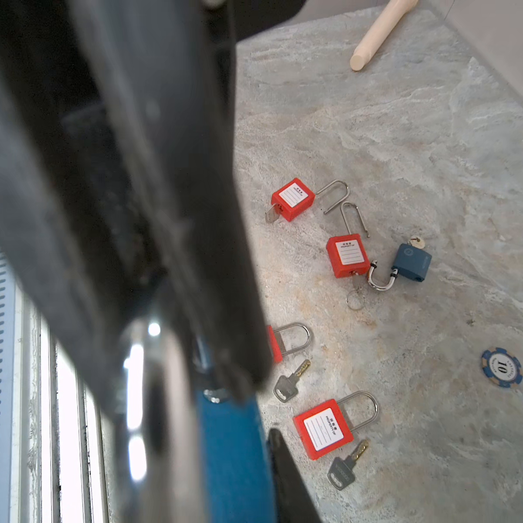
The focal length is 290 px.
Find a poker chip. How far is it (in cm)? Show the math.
Location: (502, 366)
Edge pixels: (484, 372), (520, 363)
Span in the image = sqrt((520 - 484)^2 + (372 - 363)^2) = 37 px
Physical span ≈ 4.2 cm
Depth = focal length * physical span / span in the image = 290 * 4.2 / 37 = 32.9 cm
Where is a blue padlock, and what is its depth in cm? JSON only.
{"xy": [229, 456], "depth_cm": 5.9}
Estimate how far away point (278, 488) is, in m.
0.063
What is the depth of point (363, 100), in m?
0.491
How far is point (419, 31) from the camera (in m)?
0.559
